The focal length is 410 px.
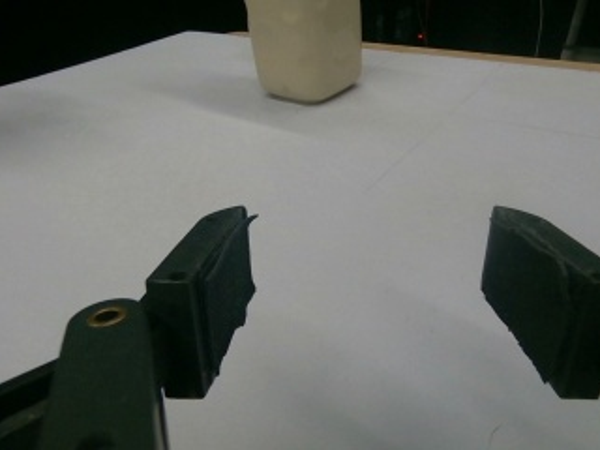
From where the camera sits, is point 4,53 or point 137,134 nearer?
point 137,134

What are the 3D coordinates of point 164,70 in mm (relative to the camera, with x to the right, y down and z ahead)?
(-163, -187, 505)

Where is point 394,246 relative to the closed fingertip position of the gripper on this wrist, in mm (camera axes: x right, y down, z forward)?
(29, 4, 88)

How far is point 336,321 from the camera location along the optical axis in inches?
6.61

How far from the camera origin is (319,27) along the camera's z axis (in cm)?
32.4

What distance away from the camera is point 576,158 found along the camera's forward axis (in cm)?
24.3

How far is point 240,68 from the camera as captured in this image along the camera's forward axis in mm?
480

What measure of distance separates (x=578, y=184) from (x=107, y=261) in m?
0.263

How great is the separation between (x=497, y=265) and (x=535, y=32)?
1.671 m

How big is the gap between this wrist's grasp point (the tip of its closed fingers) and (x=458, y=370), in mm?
67

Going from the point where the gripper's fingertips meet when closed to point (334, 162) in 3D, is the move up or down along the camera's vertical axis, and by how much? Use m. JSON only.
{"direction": "up", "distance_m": 0.049}

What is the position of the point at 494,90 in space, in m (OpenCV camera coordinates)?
(0.173, -0.119, 0.348)

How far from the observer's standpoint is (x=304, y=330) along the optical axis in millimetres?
166

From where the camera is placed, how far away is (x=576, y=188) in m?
0.218

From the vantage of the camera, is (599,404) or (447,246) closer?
(599,404)

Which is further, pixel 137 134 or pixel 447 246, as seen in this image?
pixel 137 134

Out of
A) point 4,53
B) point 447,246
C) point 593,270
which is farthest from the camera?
point 4,53

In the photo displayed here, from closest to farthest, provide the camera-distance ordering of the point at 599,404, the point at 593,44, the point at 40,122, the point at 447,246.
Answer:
the point at 599,404 < the point at 447,246 < the point at 40,122 < the point at 593,44

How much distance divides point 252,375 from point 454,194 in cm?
15.1

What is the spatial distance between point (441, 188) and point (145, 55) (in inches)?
19.51

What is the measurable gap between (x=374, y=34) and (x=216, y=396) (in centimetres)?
191.6

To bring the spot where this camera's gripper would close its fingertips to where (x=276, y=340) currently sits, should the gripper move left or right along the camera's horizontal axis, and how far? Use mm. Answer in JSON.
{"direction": "left", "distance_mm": 28}

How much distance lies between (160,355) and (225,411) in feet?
0.266

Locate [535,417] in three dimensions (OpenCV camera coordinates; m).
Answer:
(0.076, 0.062, 0.125)

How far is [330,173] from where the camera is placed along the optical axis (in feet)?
0.865

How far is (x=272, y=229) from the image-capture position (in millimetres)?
224

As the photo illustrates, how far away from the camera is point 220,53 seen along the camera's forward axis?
1.789 ft
